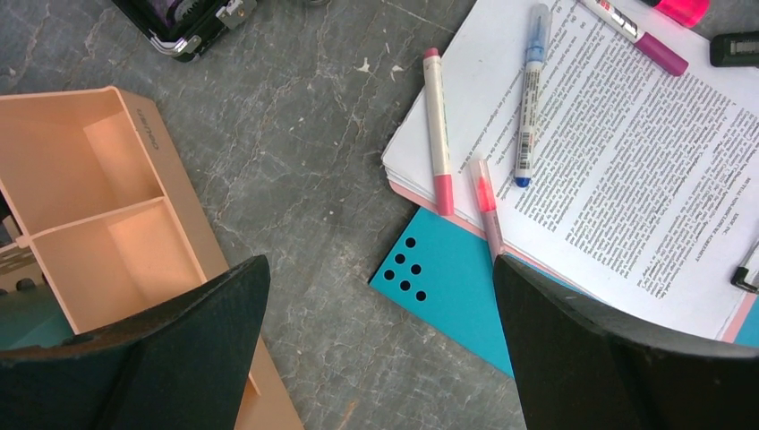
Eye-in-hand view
If someone blew on the blue-capped pen at (x=520, y=175) from the side facing away from the middle of the photo, which way would it drift in the image, right or left?
left
Would telling the robot to swing its gripper rightward in the camera frame send it away from it or toward it, with respect to the blue-capped pen at (x=520, y=175)?
toward it
